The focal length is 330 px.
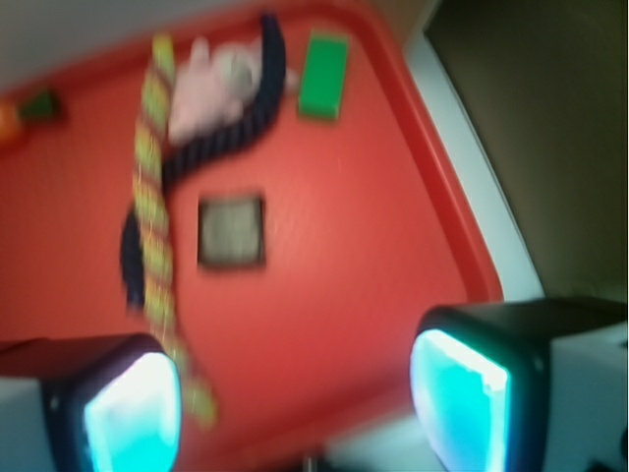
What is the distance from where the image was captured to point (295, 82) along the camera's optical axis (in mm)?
249

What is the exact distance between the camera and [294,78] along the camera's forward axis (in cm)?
24.9

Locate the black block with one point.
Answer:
(233,233)

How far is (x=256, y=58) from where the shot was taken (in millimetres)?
244

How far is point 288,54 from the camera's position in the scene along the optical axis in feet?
0.841

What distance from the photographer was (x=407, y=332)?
0.230 m

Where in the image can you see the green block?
(324, 75)

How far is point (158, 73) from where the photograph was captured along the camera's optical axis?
221 millimetres

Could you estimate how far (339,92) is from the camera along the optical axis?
0.808 ft

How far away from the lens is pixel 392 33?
0.826 feet

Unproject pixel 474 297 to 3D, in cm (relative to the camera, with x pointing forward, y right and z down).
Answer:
(23.1, 12.7, 4.1)
